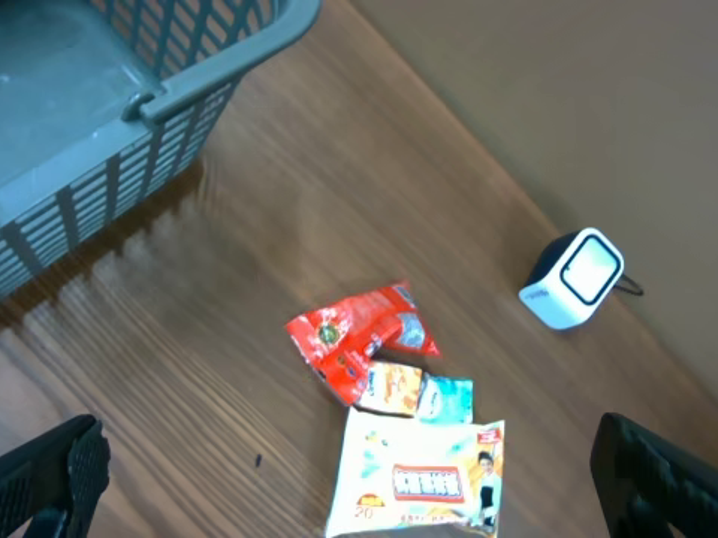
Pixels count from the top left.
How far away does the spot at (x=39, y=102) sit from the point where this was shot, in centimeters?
46 centimeters.
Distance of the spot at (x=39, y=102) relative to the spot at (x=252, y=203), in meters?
0.23 meters.
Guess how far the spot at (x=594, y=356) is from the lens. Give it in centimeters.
73 centimeters.
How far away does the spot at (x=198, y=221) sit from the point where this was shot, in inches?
21 inches.
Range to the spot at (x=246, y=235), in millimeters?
552 millimeters.
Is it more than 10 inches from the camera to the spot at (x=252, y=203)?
Yes.
